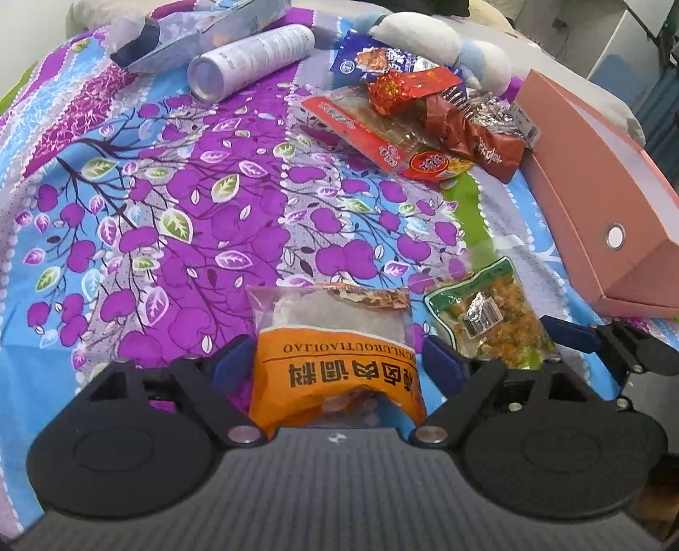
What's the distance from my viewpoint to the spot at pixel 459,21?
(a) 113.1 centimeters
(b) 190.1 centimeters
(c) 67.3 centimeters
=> (c)
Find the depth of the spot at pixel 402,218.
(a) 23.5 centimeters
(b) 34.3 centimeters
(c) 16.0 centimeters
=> (a)
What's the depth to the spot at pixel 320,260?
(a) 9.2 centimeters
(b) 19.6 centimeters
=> (b)
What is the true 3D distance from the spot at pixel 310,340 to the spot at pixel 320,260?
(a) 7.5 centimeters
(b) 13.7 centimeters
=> (a)
